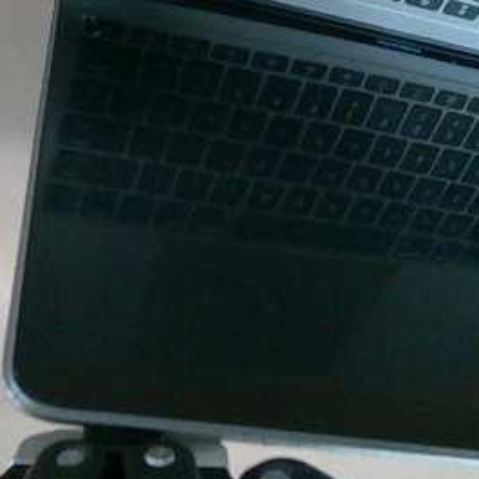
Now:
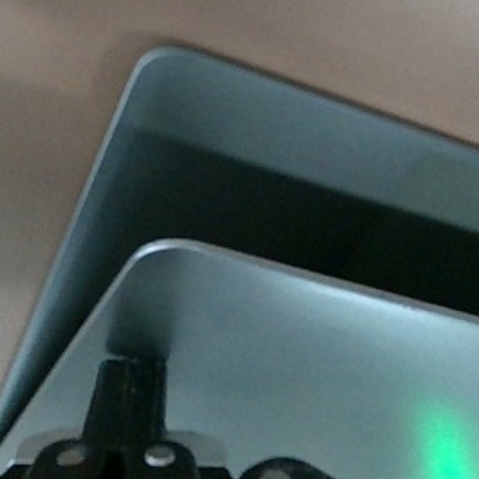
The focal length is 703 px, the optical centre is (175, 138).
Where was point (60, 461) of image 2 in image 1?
on the gripper
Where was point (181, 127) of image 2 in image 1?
out of view
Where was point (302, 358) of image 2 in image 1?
out of view
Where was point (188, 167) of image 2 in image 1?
out of view
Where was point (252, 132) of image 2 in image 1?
out of view
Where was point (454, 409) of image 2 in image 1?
out of view
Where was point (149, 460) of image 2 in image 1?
on the gripper
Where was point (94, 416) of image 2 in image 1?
on the gripper
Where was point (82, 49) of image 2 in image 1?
out of view
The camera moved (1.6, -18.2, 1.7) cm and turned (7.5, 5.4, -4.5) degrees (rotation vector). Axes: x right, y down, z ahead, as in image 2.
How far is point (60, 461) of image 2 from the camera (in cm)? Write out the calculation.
Same point in image 1: it moves with the camera, so can't triangulate
Depth by eye ~ 11.6 cm
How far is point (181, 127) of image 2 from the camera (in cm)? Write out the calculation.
Same point in image 1: out of view, so can't triangulate
Depth by eye ~ 19.0 cm
